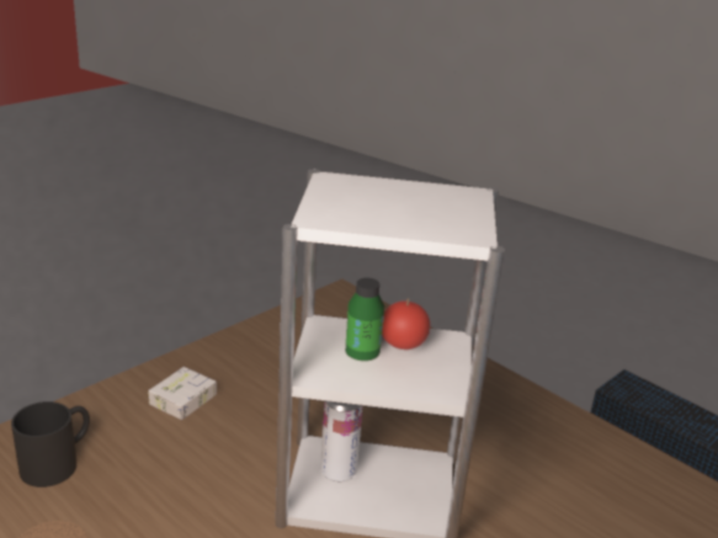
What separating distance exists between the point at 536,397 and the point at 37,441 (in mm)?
804

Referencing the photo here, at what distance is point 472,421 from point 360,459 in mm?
284

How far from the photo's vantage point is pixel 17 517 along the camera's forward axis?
1.143 meters

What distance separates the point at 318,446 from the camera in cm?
129.0

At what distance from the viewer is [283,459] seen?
3.611 feet

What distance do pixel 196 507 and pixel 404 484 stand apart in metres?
0.296

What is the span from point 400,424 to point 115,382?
482mm

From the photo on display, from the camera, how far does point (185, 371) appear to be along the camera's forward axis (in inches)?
55.75

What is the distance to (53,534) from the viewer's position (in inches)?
43.90

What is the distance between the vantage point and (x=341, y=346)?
3.743ft

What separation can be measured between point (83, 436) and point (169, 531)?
0.726 ft

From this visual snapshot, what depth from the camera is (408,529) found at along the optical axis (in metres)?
1.151

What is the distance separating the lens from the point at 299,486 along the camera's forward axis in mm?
1210

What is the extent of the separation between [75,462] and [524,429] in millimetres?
695

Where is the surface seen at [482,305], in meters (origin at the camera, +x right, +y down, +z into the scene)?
(0.140, 0.042, 0.968)

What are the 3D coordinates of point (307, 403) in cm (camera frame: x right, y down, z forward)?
(-7.7, 20.1, 127.2)

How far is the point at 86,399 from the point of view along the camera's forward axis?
1.376 metres

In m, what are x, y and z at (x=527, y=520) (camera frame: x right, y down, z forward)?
(0.238, 0.355, 1.203)
